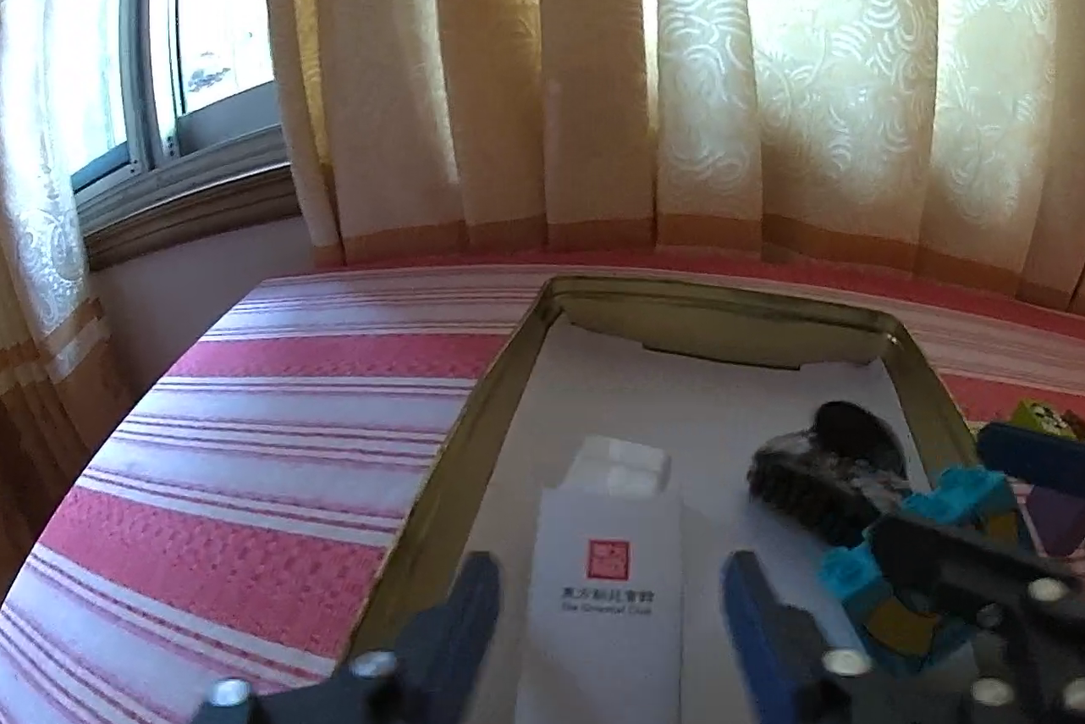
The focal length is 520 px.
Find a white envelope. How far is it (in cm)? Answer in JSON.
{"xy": [602, 632], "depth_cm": 12.4}
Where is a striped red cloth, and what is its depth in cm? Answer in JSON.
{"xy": [227, 495], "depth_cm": 20.5}
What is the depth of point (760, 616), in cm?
8.8
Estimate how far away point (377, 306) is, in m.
0.357
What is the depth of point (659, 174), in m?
0.380
